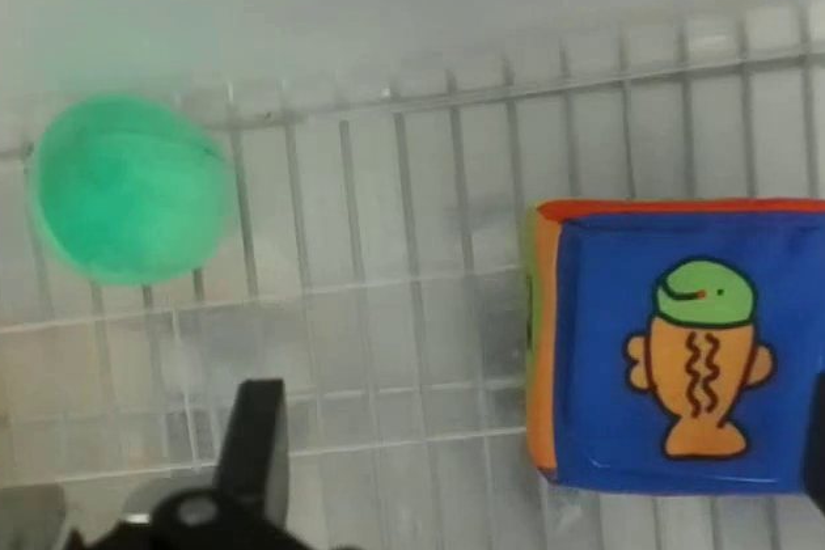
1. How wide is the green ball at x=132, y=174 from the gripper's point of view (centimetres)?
~6.4cm.
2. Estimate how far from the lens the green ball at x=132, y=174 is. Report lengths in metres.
~0.297m.
